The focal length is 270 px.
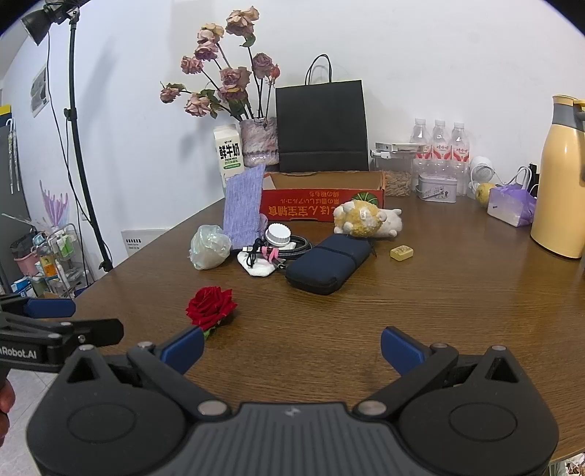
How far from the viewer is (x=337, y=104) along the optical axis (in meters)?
0.622

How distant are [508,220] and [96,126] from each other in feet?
5.523

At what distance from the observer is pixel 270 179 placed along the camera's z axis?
0.752 meters

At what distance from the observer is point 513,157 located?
601 mm

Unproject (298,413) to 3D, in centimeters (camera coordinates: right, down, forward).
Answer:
(0.1, 3.3, 5.4)

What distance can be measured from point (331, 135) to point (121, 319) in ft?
2.117

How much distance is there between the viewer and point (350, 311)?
0.289 m

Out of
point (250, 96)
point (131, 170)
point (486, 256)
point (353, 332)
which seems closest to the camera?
point (353, 332)

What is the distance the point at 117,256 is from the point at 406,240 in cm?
152.2

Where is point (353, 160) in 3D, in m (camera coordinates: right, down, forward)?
(0.159, -0.277, 0.679)

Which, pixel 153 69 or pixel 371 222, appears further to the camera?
pixel 153 69

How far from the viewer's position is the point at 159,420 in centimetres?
4.7

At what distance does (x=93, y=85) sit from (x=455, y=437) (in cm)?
163.3

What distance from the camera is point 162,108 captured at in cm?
86.1

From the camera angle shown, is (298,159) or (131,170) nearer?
(298,159)

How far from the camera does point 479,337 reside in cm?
22.2

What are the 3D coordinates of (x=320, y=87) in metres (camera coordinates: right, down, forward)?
(0.071, -0.472, 0.618)

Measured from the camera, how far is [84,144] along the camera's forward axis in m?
1.043

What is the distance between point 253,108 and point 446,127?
599 mm

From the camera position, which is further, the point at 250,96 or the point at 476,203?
the point at 250,96

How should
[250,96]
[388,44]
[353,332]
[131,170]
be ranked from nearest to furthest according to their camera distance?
[353,332]
[388,44]
[250,96]
[131,170]

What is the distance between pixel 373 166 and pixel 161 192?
0.874 metres

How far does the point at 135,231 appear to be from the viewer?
119.5cm
